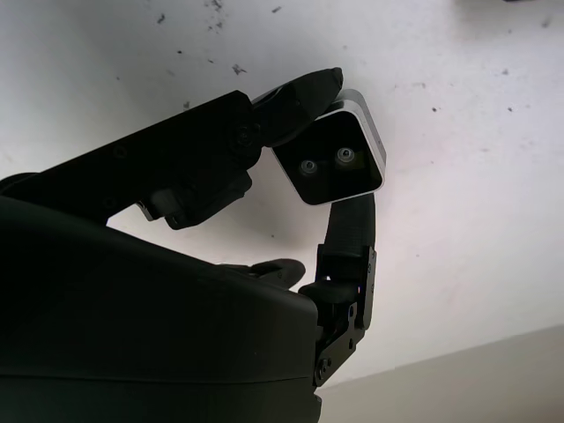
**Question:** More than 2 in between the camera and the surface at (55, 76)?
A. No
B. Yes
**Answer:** B

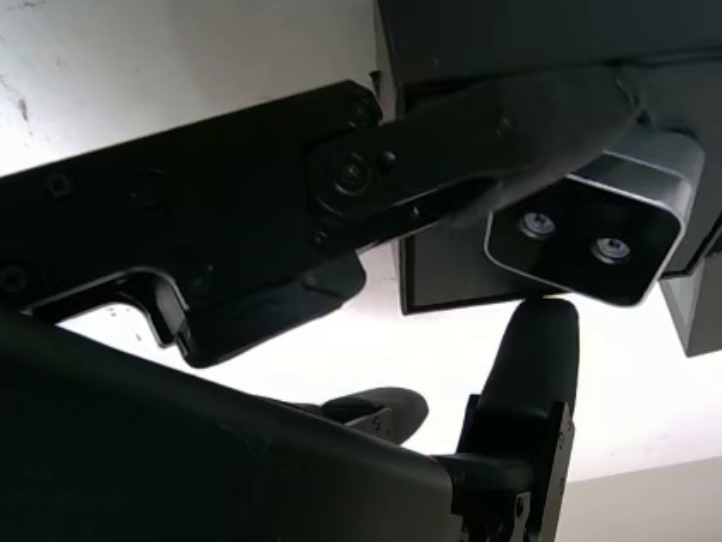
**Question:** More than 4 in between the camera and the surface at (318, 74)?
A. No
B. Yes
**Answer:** B

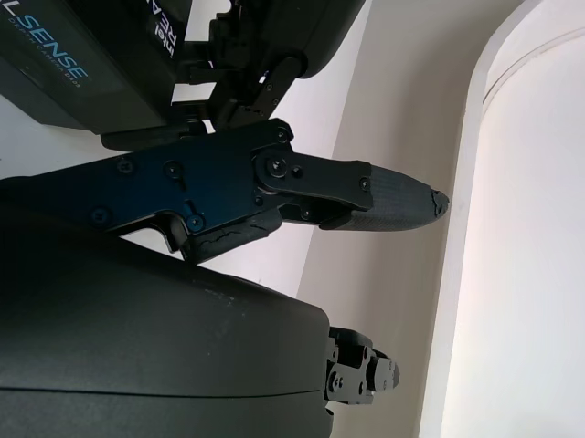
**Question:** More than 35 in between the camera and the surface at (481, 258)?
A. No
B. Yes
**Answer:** A

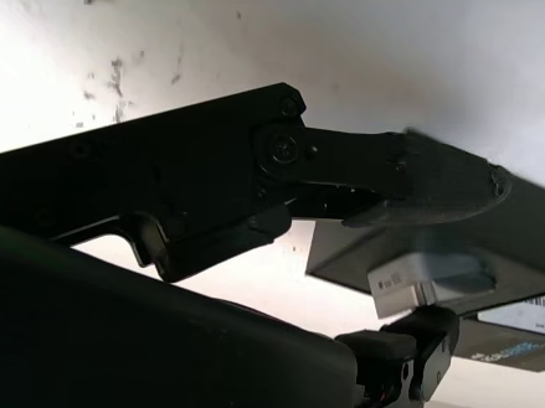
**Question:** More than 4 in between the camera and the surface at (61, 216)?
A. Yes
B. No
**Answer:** B

